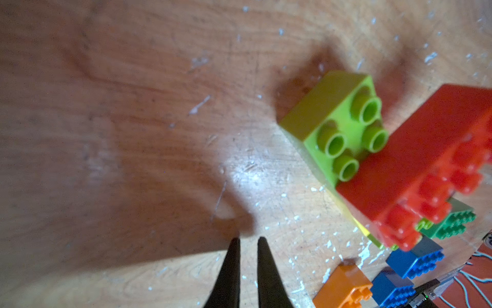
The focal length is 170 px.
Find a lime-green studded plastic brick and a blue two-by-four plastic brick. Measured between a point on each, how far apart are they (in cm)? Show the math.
Lime-green studded plastic brick: pixel (334, 124), depth ≈ 6.2 cm
Blue two-by-four plastic brick: pixel (412, 263), depth ≈ 18.5 cm
Gap in the image plane ≈ 19.2 cm
Depth gap = 18.5 - 6.2 = 12.3 cm
Total distance = √(gap in the image plane² + depth gap²) = √(19.2² + 12.3²) = 22.8 cm
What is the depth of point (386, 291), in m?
0.208
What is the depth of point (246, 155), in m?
0.077
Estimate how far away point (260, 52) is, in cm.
6.2
